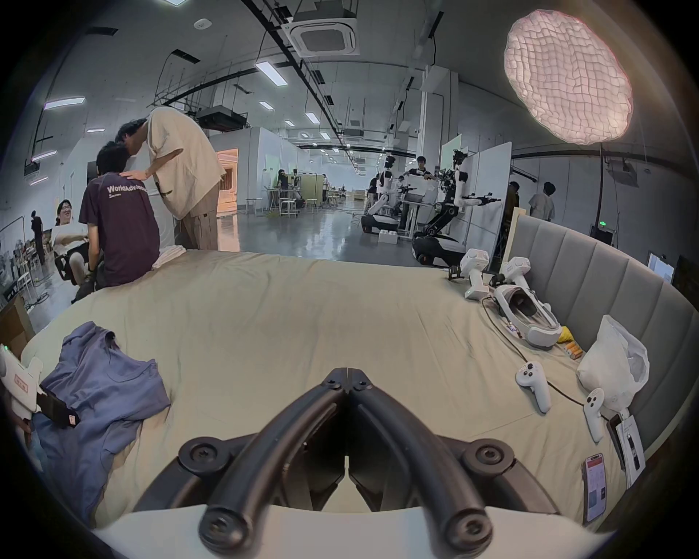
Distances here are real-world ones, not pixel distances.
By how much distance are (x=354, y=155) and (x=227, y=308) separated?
711.3cm

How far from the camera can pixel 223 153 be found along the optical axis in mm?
5503

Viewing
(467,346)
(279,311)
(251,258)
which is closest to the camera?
(467,346)

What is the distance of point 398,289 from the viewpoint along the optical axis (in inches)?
28.37

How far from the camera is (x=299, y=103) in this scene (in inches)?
197.31

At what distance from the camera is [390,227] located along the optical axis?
3712mm

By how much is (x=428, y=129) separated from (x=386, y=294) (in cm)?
601.8

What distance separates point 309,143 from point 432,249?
21.516ft

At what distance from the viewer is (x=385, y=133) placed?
6046 millimetres

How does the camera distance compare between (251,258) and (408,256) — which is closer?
(251,258)

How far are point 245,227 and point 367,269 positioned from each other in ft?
13.773

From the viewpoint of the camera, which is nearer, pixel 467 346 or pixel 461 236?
pixel 467 346

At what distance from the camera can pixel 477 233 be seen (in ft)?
8.752

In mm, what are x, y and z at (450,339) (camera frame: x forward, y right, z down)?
(471, 254, 151)

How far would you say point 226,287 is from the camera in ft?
2.006

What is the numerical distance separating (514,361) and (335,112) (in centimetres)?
828.9

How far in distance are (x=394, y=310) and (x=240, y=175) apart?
24.231ft

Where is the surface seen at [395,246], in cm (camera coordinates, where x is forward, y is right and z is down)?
(330.7, 75.2, -55.2)

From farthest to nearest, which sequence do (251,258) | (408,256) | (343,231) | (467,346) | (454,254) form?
(343,231) > (408,256) > (454,254) > (251,258) > (467,346)

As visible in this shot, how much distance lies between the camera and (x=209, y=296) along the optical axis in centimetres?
54.5

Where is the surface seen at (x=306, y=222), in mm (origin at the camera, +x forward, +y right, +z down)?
(4753, -1034, -1379)

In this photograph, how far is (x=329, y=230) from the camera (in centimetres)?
407.2

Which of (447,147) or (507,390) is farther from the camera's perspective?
(447,147)
